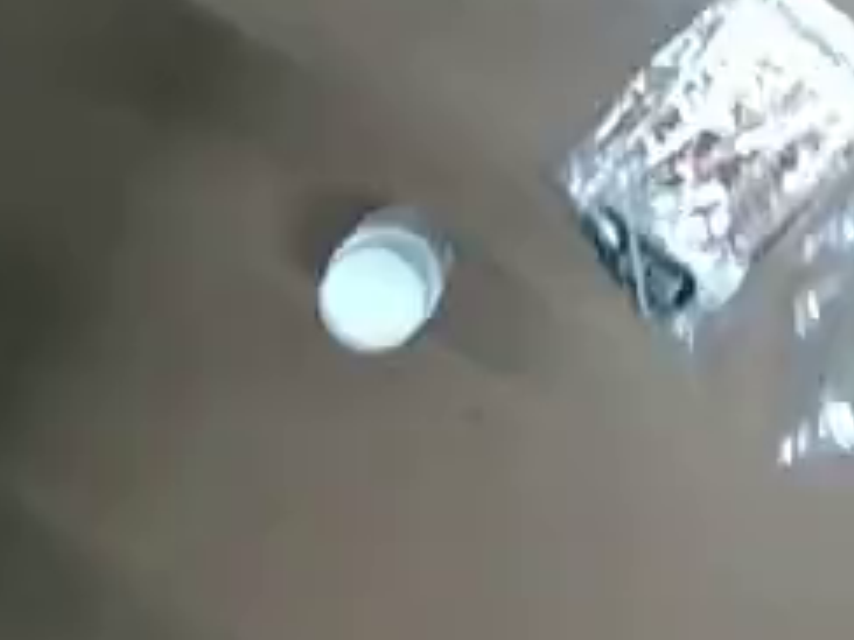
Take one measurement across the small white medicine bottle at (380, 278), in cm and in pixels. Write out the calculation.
True size ≈ 3.6 cm
Endpoints: (341, 239), (425, 323)
Size in the image = √((425 - 341)² + (323 - 239)²) = 119 px
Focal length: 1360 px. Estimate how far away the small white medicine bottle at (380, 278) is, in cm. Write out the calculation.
Distance = focal length · true size / size in the image = 1360 · 3.6 / 119 = 41.1 cm
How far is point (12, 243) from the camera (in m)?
0.461
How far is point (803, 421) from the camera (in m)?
0.465
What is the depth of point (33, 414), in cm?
47.3
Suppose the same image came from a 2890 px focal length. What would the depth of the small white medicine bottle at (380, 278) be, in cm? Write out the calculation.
Distance = focal length · true size / size in the image = 2890 · 3.6 / 119 = 87.4 cm
